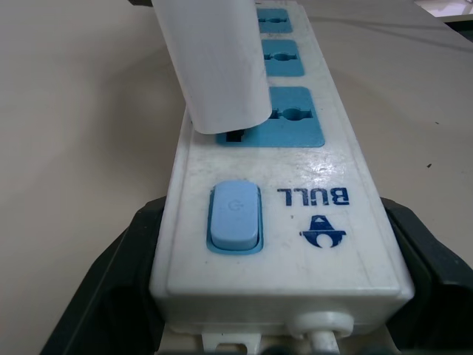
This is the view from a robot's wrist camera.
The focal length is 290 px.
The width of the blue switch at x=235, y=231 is 0.5 in.
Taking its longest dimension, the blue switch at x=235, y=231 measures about 0.7 in.
